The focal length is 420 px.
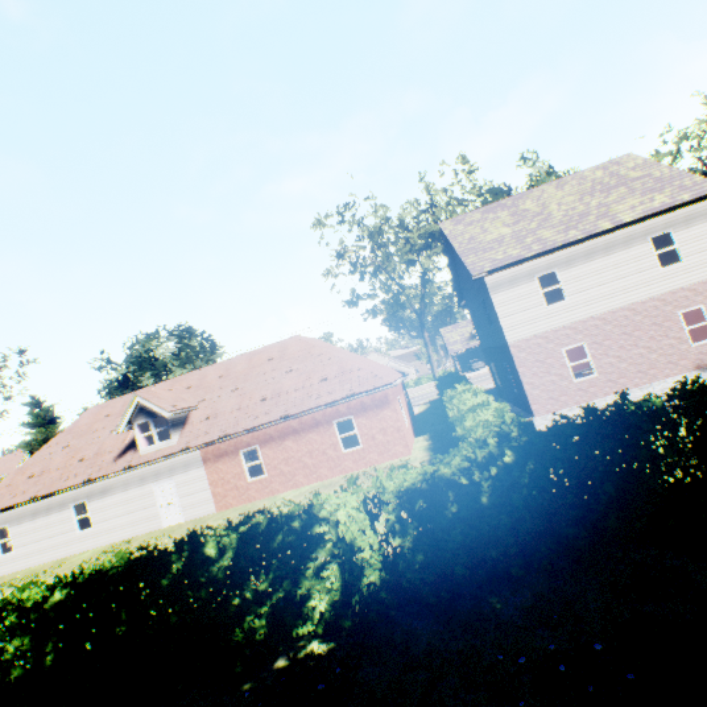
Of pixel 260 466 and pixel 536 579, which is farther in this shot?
pixel 260 466

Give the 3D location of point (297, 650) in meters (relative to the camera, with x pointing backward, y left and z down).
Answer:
(-7.45, 0.95, 5.05)

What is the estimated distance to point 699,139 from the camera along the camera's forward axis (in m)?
34.6

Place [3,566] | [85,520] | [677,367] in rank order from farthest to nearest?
[85,520] > [3,566] > [677,367]

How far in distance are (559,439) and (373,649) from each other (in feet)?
14.6

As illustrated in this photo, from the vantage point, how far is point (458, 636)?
21.2ft

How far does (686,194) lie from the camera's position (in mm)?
18012

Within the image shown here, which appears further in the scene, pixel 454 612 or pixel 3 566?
pixel 3 566

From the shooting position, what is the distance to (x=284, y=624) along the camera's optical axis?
731cm

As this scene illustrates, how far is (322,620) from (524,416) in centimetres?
1531

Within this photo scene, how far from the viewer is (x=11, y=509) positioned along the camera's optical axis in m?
23.3

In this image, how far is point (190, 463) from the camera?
21.9 metres

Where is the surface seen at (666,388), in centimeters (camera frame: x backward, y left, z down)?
(-1643, -1227, 136)

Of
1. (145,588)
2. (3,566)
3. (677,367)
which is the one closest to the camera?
(145,588)

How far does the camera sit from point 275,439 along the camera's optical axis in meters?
21.1

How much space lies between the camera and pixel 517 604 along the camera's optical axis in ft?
22.0

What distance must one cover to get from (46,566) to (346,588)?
73.7 feet

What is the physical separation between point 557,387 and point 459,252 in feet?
26.2

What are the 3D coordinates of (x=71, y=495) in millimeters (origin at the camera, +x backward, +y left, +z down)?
(-23070, 14979, 7514)

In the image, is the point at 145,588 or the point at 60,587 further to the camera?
the point at 60,587

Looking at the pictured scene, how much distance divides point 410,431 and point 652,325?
40.5 feet

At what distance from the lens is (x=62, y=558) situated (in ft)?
75.3

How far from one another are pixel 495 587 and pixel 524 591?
53cm
